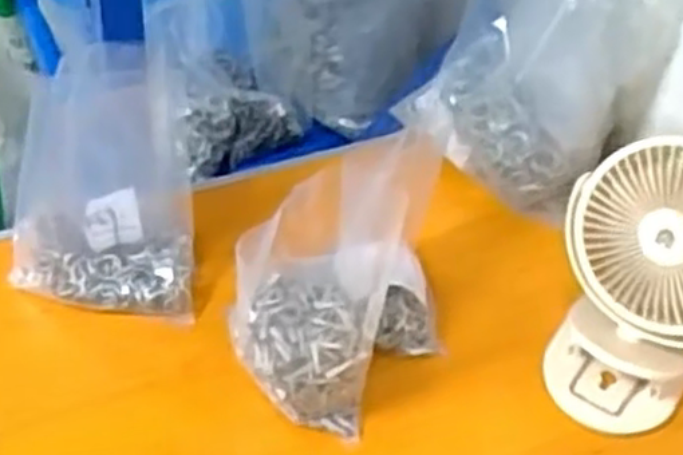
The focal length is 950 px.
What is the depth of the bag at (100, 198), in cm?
69.1
